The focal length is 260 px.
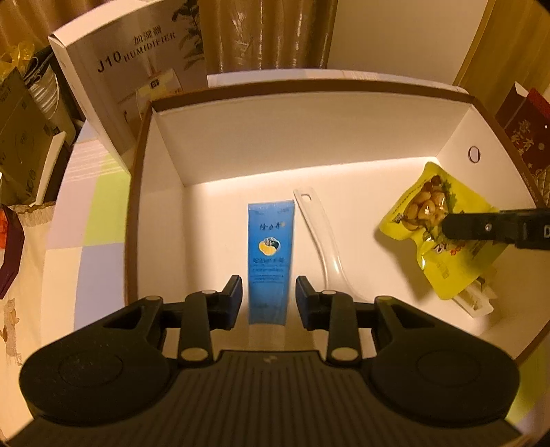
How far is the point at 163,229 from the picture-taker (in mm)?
174

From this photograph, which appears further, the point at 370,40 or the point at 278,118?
the point at 370,40

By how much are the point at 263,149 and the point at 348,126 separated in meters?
0.086

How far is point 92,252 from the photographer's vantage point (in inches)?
8.94

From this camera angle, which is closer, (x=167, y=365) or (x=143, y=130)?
(x=167, y=365)

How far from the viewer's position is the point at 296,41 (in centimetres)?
106.6

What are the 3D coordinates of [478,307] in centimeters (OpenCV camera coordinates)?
(21.9, 9.3, 19.0)

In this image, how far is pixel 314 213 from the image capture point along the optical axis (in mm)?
252

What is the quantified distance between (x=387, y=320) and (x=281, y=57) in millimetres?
1393

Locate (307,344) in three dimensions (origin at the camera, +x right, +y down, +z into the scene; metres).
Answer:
(0.031, 0.105, 0.195)

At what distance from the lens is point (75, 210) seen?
0.249 m

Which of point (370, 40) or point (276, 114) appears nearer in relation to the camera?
point (276, 114)

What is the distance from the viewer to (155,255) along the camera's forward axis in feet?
0.484

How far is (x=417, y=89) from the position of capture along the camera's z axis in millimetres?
193

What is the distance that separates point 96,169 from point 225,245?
212 millimetres

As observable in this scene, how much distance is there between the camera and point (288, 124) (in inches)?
8.47

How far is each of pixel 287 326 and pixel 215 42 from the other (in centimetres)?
131.4

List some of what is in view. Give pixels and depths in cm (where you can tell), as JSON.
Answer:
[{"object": "dark red box", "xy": [526, 138]}, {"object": "pastel checked tablecloth", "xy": [86, 224], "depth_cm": 24.2}, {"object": "humidifier box", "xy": [138, 69], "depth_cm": 18.3}, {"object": "blue tube", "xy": [271, 254], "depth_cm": 21.9}, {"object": "white spoon", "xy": [321, 237], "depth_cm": 24.0}, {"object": "pouch", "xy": [437, 227], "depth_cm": 16.7}]
